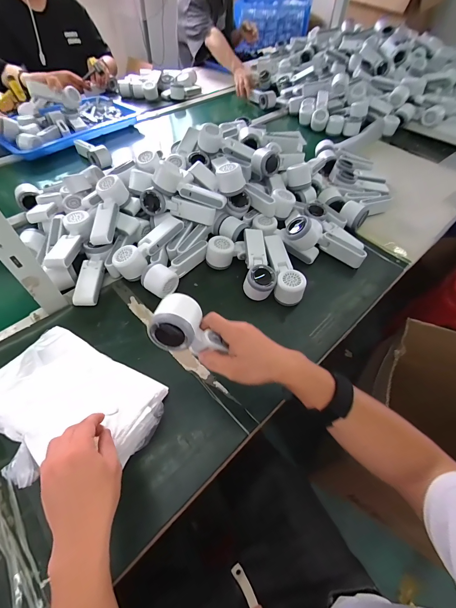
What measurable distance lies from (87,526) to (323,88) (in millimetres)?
1374

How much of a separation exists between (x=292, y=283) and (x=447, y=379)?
2.346ft

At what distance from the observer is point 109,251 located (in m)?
0.605

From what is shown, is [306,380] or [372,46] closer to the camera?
[306,380]

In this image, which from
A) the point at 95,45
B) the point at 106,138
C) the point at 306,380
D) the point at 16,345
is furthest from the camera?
the point at 95,45

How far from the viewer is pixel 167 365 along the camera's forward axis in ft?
1.632

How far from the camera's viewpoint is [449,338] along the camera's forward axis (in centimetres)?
74.5

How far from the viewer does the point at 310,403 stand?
0.366 m

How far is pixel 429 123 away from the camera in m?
0.950

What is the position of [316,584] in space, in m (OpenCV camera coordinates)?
(0.136, 0.430, 0.435)

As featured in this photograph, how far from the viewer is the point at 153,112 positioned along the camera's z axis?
1.192 metres

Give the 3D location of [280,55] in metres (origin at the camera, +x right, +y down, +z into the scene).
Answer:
(0.253, -1.185, 1.355)

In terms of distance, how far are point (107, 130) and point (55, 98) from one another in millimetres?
173

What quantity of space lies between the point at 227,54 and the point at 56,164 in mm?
893

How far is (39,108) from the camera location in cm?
102.3

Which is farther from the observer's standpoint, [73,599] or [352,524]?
[352,524]

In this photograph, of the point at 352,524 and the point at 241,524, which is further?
the point at 352,524

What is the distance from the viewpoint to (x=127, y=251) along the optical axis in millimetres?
568

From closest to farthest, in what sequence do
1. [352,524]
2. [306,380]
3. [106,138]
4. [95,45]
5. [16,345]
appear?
[306,380] → [16,345] → [352,524] → [106,138] → [95,45]

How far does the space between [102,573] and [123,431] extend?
0.145 m

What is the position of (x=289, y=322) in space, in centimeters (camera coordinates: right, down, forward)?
(12.3, 3.7, 56.2)

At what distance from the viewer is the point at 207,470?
405 mm

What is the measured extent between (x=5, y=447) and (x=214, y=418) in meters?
0.300
